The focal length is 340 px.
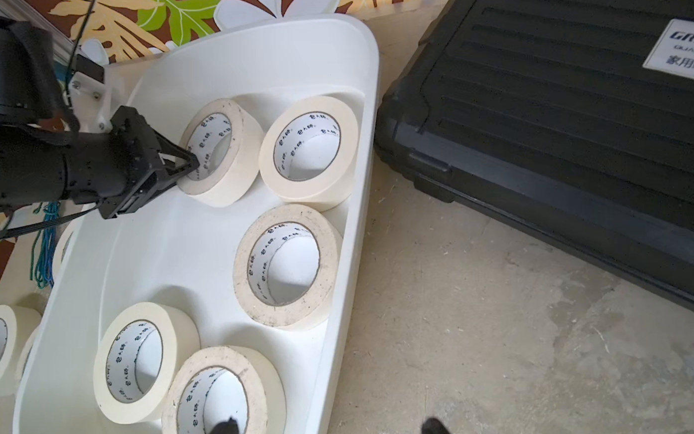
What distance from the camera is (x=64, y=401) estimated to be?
0.33m

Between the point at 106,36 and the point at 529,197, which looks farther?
the point at 106,36

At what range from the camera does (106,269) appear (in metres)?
0.38

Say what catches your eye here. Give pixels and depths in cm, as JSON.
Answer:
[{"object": "black ribbed case", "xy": [599, 104], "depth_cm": 25.1}]

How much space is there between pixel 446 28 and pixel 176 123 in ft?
1.18

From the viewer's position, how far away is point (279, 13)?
53.4 cm

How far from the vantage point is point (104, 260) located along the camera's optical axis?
1.241 ft

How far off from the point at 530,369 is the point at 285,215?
249 mm

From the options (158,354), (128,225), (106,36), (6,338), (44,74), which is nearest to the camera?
(44,74)

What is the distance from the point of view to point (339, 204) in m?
0.37

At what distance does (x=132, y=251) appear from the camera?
408mm

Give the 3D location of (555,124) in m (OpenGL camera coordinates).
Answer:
(0.146, 0.059, -0.255)

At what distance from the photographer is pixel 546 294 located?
0.28 meters

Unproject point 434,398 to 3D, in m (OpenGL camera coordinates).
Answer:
(0.073, -0.143, -0.277)

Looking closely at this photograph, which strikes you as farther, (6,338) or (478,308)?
(6,338)

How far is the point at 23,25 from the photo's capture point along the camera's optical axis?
219 millimetres

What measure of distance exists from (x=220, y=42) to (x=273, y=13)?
0.17 m

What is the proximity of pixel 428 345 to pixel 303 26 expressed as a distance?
0.32m
